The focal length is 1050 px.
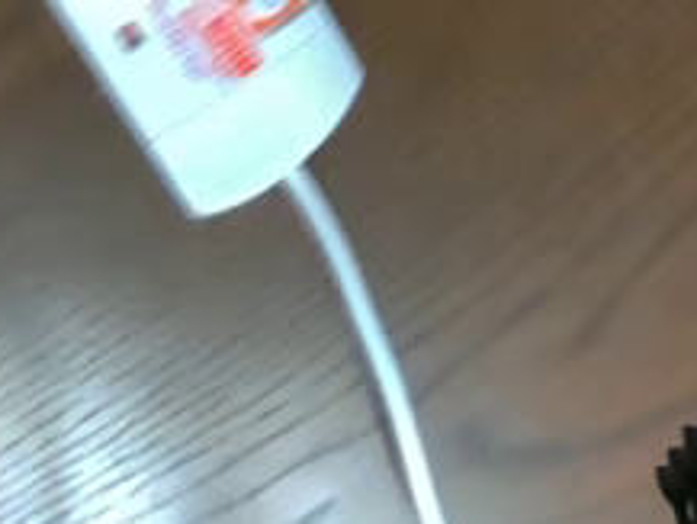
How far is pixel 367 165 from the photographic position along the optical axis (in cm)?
34.2

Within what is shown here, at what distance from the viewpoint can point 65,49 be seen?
0.302m

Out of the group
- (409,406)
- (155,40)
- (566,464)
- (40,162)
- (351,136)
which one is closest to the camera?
(155,40)

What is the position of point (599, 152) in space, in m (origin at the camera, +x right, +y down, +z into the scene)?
(0.080, -0.037, 0.365)

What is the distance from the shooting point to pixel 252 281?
344mm

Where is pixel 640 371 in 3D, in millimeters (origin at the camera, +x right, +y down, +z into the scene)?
(98, 36, 396)

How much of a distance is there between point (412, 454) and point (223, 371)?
0.070 metres

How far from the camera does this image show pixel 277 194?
337mm

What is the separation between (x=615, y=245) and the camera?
37.7cm

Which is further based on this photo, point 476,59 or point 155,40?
point 476,59

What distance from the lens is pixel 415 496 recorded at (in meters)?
0.381

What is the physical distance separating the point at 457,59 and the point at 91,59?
0.381 ft

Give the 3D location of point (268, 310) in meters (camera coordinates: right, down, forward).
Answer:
(-0.027, 0.016, 0.349)

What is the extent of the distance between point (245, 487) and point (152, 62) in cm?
15.6

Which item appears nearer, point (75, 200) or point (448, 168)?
point (75, 200)

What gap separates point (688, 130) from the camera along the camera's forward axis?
1.219 feet

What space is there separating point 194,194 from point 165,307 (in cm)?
5.2

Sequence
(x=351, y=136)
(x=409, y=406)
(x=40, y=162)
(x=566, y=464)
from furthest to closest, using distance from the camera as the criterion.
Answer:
1. (x=566, y=464)
2. (x=409, y=406)
3. (x=351, y=136)
4. (x=40, y=162)

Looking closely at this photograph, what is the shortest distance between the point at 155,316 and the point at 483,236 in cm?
11.1

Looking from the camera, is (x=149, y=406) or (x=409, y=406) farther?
(x=409, y=406)

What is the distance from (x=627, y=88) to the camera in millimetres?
360

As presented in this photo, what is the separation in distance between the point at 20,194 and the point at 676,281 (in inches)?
8.83

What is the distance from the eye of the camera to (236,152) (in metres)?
0.300
